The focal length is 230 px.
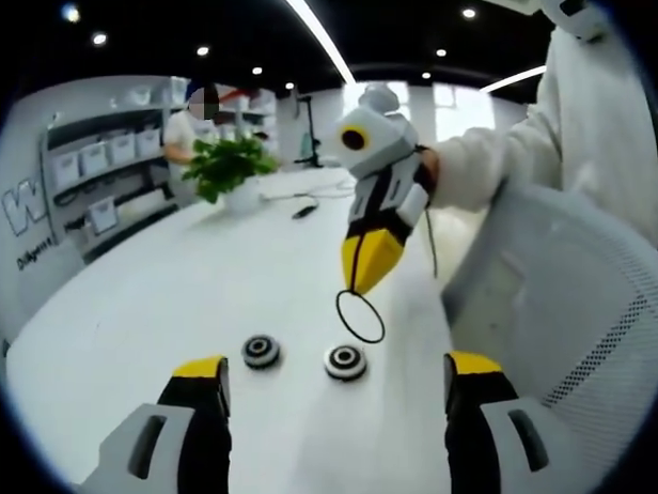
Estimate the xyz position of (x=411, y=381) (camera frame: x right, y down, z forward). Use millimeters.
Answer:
(81, 131, 184)

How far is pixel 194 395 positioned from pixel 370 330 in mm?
222

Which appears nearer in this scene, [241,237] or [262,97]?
[241,237]

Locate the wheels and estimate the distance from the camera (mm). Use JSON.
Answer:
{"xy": [261, 351], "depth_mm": 212}

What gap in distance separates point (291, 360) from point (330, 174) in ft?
4.411

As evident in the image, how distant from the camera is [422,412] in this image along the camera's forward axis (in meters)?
0.151

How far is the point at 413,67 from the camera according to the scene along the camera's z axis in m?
3.254

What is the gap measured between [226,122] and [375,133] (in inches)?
149.17

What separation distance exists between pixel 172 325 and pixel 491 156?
508 millimetres

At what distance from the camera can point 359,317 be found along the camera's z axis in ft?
0.917

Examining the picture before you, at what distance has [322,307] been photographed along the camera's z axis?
30.3cm

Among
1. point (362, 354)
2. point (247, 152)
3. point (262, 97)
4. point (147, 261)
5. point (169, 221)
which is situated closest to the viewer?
point (362, 354)

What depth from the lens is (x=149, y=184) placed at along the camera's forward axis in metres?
2.038

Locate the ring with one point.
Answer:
[343, 314]

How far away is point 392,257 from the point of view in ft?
0.541

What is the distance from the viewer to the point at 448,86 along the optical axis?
12.254ft

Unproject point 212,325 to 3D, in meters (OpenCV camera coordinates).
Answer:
(-0.166, 0.110, 0.277)

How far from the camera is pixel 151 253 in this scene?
54.7 cm

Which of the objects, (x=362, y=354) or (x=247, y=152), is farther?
(x=247, y=152)
